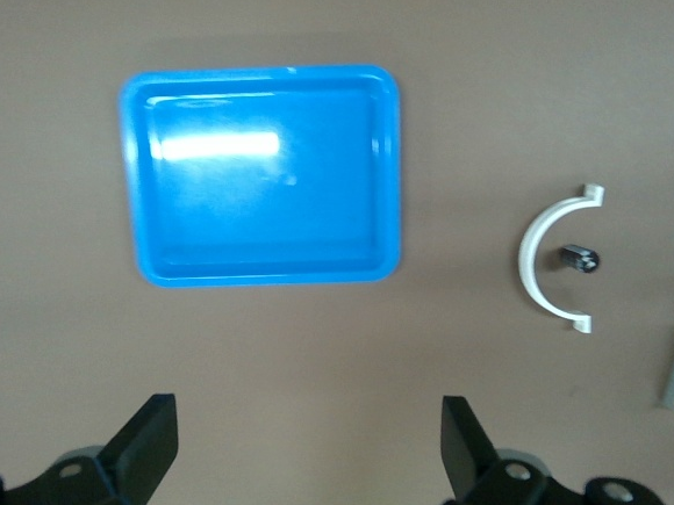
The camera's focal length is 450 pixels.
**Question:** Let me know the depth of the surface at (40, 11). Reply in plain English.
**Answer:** The camera sees the surface at (40, 11) at a depth of 21.2 inches.

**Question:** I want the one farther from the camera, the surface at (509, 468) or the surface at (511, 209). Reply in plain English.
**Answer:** Of the surface at (509, 468) and the surface at (511, 209), the one farther from the camera is the surface at (511, 209).

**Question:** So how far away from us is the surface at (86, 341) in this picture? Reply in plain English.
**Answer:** The surface at (86, 341) sits 24.3 inches from the camera.

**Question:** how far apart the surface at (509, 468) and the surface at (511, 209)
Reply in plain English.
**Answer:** The segment joining the surface at (509, 468) and the surface at (511, 209) has a length of 21.1 inches.

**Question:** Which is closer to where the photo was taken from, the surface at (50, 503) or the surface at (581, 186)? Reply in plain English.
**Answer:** In this photo, of the surface at (50, 503) and the surface at (581, 186), the one closer to the camera is the surface at (50, 503).

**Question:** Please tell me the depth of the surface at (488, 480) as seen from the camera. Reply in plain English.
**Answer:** By my estimate, the surface at (488, 480) is 4.1 inches from the camera.

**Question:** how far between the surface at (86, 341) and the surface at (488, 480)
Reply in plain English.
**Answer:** A string stretched from the surface at (86, 341) to the surface at (488, 480) would measure 25.3 inches.

